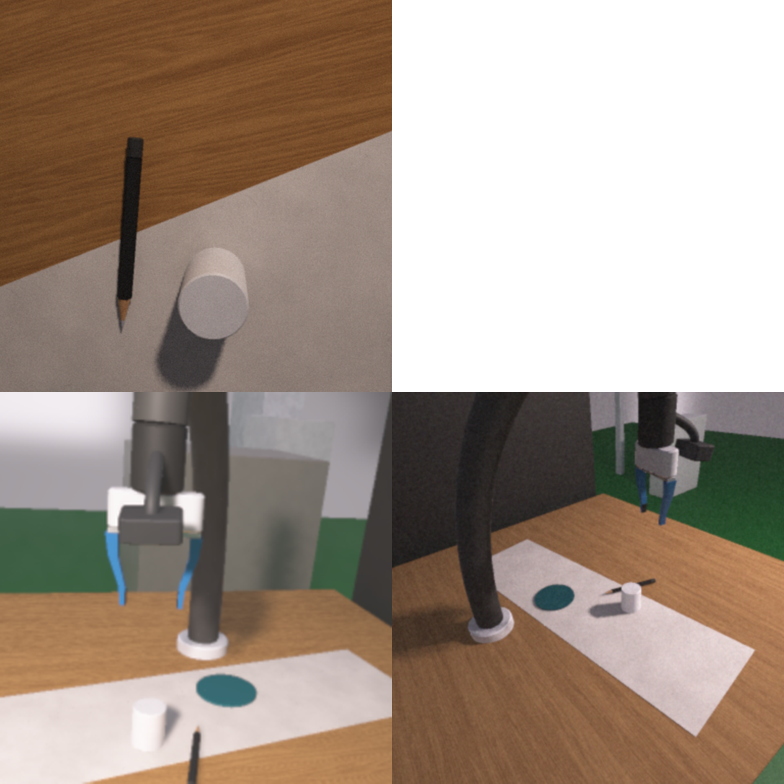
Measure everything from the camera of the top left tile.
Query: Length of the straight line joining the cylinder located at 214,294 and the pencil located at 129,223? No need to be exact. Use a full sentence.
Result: In the real scene, the cylinder located at 214,294 and the pencil located at 129,223 are separated by 8cm, point to point.
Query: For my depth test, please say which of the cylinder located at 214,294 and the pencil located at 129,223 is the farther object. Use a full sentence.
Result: Between the cylinder located at 214,294 and the pencil located at 129,223, the more distant from the lens is the pencil.
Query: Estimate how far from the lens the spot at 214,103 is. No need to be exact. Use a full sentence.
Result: The camera's distance to the spot at 214,103 comes out to 28cm.
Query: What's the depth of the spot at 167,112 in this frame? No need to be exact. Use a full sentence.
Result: Seen from the camera, the spot at 167,112 lies at a depth of 29cm.
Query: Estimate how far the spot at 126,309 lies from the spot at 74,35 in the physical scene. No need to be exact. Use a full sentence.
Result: The actual distance between the spot at 74,35 and the spot at 126,309 is close to 19cm.
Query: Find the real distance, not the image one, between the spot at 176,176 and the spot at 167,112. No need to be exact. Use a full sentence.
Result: In the real scene, the spot at 176,176 and the spot at 167,112 are separated by 4cm, point to point.
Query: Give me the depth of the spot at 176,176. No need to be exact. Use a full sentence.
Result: Judging by eye, the spot at 176,176 is 29cm from the camera.
